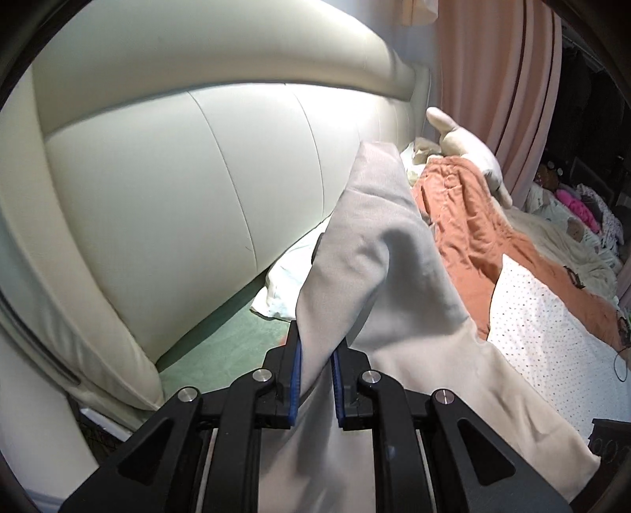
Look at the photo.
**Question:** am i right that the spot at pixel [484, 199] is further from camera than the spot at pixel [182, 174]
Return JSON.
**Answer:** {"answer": true}

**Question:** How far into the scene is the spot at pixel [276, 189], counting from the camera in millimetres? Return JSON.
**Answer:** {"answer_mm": 423}

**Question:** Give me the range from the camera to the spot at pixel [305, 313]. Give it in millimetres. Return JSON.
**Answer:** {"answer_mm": 111}

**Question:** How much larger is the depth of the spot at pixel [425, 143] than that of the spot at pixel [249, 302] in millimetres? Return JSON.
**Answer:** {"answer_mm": 454}

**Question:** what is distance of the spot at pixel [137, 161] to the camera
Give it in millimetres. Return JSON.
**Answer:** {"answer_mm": 211}

